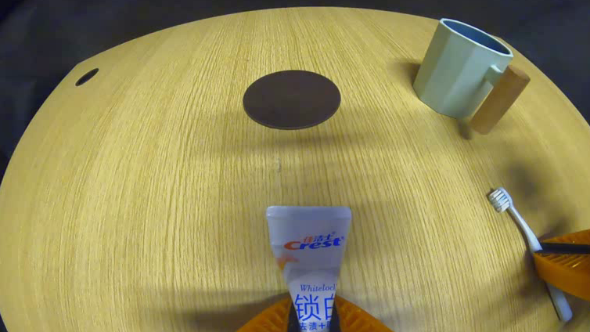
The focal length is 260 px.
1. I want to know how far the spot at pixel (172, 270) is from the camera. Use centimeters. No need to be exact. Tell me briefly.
The camera sees the spot at pixel (172, 270) at a depth of 15 cm.
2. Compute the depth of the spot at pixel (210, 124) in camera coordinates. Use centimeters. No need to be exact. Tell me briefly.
The range from the camera to the spot at pixel (210, 124) is 22 cm.
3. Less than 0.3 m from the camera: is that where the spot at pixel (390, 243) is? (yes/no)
Yes.
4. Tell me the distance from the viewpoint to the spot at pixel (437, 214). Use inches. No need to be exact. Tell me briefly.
The distance between the lens and the spot at pixel (437, 214) is 7 in.
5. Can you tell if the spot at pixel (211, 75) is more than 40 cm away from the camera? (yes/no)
No.
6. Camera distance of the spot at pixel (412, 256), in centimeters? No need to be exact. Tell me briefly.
The spot at pixel (412, 256) sits 15 cm from the camera.
